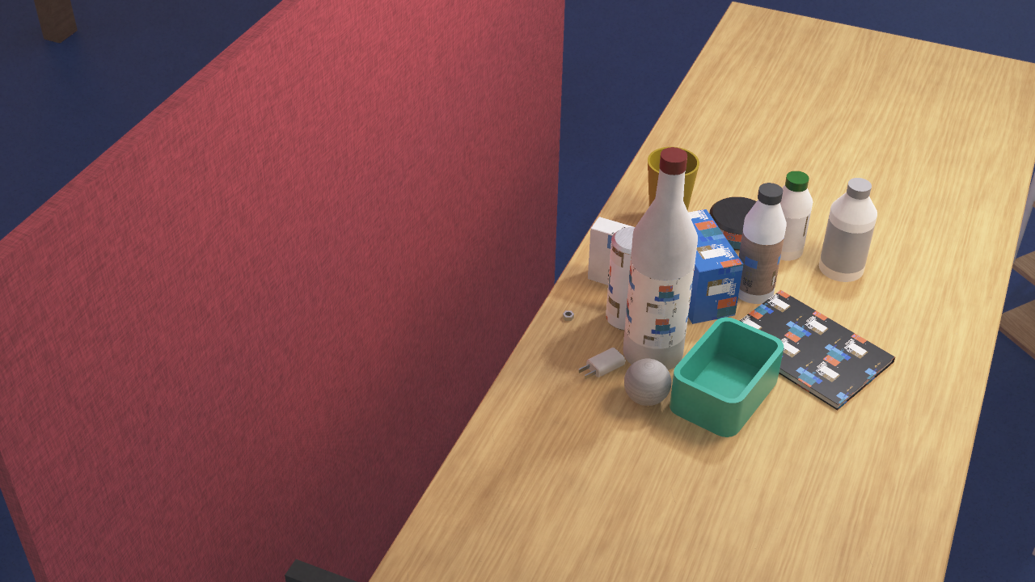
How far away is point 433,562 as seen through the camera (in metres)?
1.394

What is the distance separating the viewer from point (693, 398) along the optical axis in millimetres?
1528

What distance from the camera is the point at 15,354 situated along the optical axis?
1.248 metres

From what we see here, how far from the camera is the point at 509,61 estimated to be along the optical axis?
2.301 meters

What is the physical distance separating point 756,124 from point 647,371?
654mm

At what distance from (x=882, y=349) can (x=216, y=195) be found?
33.06 inches

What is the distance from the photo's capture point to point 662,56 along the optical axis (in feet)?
12.807

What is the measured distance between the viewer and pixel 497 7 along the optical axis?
217.8 cm

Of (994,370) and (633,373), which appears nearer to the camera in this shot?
(633,373)

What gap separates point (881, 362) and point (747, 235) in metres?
0.230

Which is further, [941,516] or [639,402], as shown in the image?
[639,402]

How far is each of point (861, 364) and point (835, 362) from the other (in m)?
0.032

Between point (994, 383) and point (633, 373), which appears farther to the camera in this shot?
point (994, 383)

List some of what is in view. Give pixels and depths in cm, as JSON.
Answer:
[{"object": "bottle", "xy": [661, 270], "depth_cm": 151.0}, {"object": "book", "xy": [819, 350], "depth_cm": 163.6}]

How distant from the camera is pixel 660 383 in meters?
1.538

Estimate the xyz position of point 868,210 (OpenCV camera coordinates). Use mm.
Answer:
(455, -104, 1689)

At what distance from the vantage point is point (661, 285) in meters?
1.525

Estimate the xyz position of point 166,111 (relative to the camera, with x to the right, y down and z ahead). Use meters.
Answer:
(-0.372, -0.190, 1.382)
